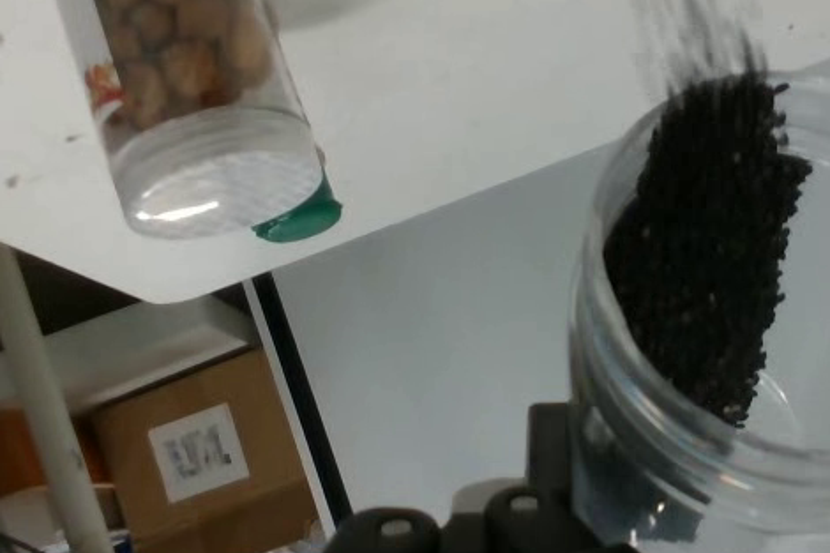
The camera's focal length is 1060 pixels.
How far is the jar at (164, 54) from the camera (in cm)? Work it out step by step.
True size ≈ 6.1 cm
Endpoints: (83, 80), (265, 22)
Size in pixels = √((265 - 83)² + (80 - 22)²) = 191 px
Depth = focal length × true size / size in pixels = 1060 × 6.1 / 191 = 33.9 cm
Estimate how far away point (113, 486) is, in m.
1.354
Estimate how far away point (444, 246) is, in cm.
107.8
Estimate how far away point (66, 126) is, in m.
0.518
